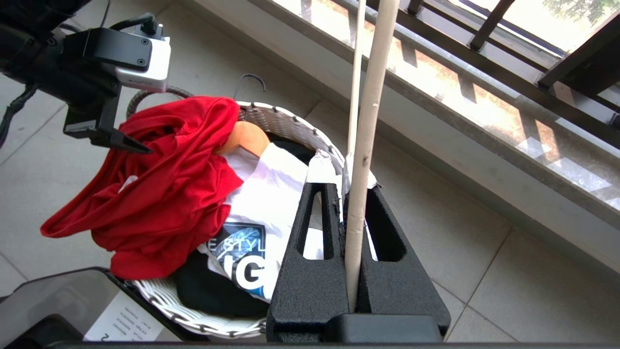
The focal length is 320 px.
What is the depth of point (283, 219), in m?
0.45
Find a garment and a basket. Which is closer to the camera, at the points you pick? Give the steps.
Garment: pixel (151, 219), depth ≈ 41.0 cm
Basket: pixel (272, 118), depth ≈ 53.4 cm
Depths: 41.0 < 53.4
Closer: garment
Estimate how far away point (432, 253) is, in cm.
76.7
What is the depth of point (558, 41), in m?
0.52
